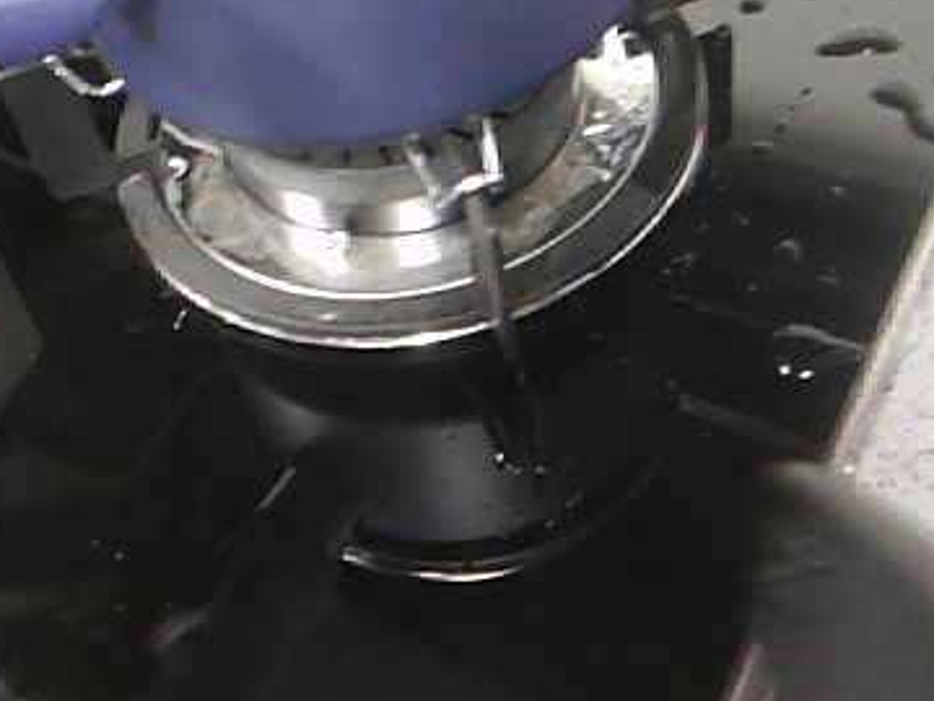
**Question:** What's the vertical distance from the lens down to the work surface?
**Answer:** 27.8 cm.

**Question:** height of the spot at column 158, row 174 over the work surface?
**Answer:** 1.7 cm.

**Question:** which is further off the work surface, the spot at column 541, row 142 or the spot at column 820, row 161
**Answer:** The spot at column 541, row 142.

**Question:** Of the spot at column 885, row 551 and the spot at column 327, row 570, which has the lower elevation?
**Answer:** The spot at column 327, row 570.

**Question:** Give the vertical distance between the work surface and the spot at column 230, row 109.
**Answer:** 9.1 cm.

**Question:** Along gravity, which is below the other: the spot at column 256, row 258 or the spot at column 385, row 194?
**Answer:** The spot at column 256, row 258.

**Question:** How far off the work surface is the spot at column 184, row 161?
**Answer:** 1.9 cm.

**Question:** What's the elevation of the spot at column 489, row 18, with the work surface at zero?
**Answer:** 10.6 cm.

